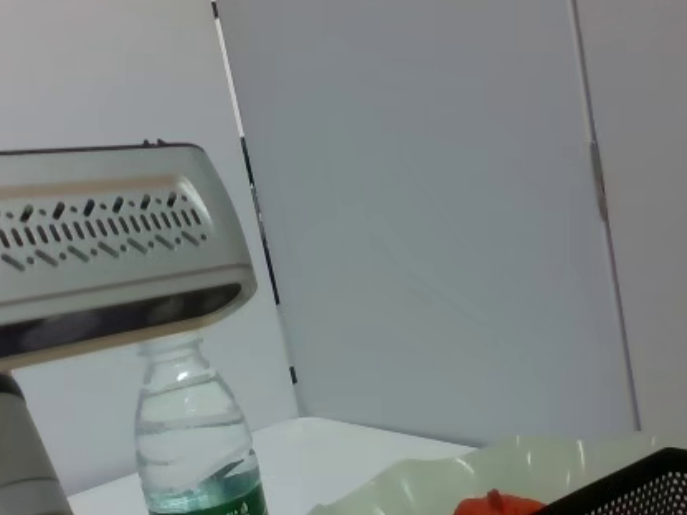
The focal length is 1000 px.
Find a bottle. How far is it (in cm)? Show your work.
Location: (200, 476)
Opposite edges: (149, 510), (260, 486)
Apparent size = √((260 − 149)² + (510 − 486)²) = 114 px
True size ≈ 5.7 cm
Distance from the camera = focal length × true size / apparent size = 1000 × 5.7 / 114 = 50.0 cm
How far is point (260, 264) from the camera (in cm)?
96.2
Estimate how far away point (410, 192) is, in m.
0.758
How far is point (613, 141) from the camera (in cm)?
58.7
